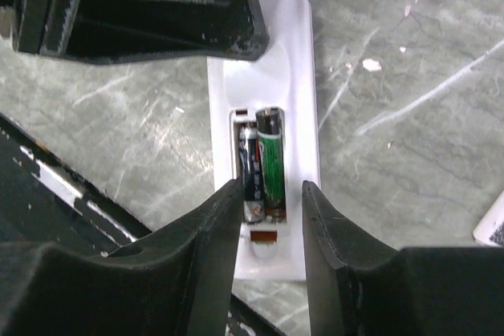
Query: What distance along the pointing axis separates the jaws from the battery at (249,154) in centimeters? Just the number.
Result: 1.3
